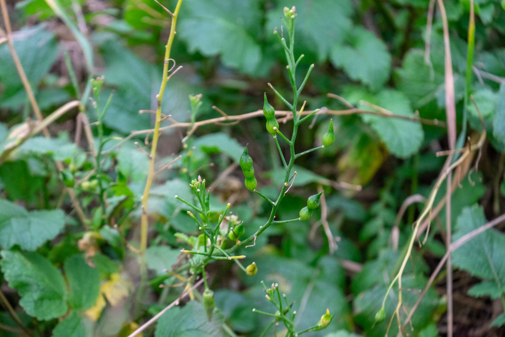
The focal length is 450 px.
Q: Looking at the small green bud located at column 208, row 302, how wide is it?
A: 0.7 cm.
Q: Estimate the physical length of the small green bud located at column 208, row 302 from the picture.
A: 2.0 cm.
Q: Please tell me how long the green seed pod located at column 269, row 116 is.
(a) 4.3 cm
(b) 2.3 cm
A: b
Q: Give me the direct distance from the green seed pod located at column 269, row 116 to the yellowing leaf located at column 110, row 294.
(a) 31.6 cm
(b) 18.9 cm
A: b
